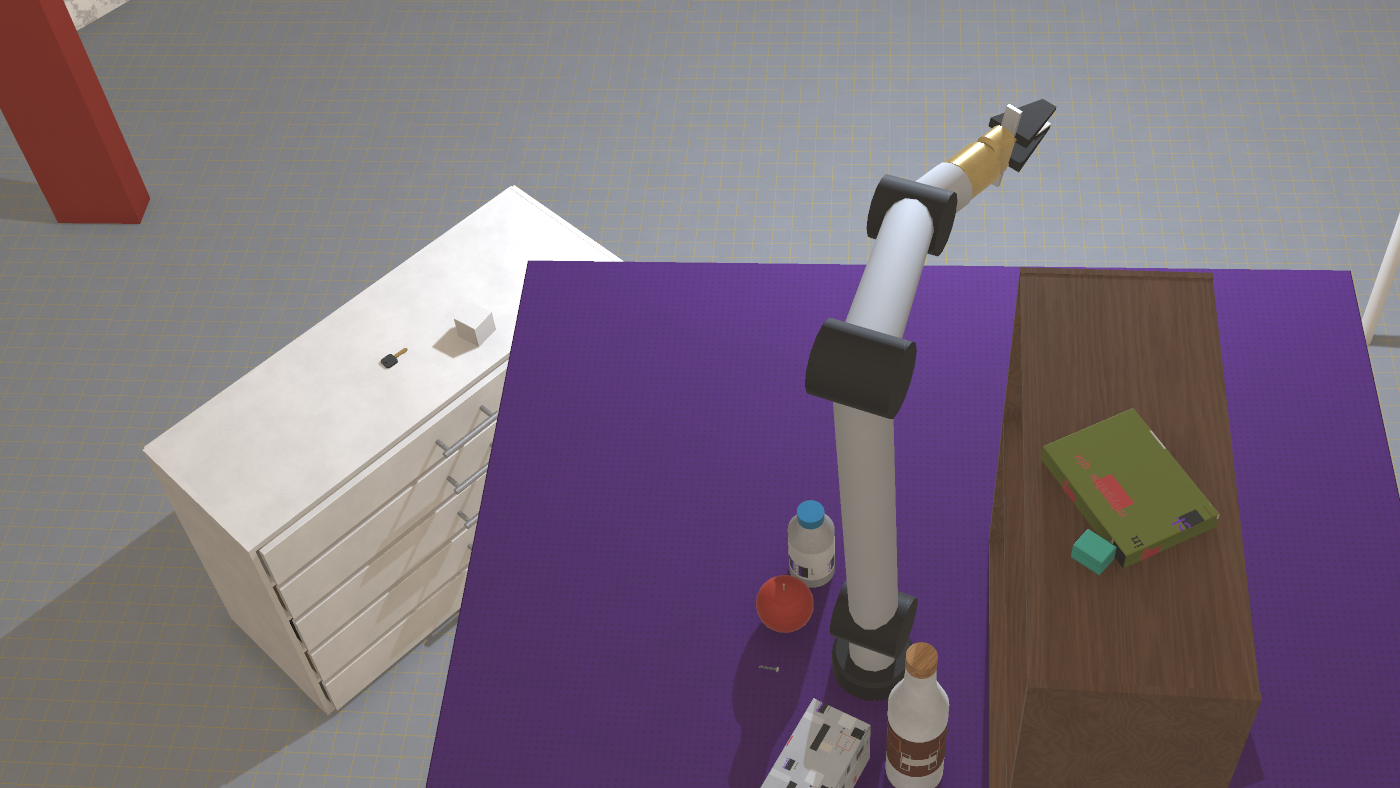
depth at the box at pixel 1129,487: 1.42 m.
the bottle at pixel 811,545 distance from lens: 1.88 m.
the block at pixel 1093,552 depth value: 1.38 m.
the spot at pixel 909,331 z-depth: 2.17 m.
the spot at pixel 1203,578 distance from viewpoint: 1.38 m.
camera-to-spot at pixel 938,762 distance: 1.74 m.
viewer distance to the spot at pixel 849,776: 1.75 m.
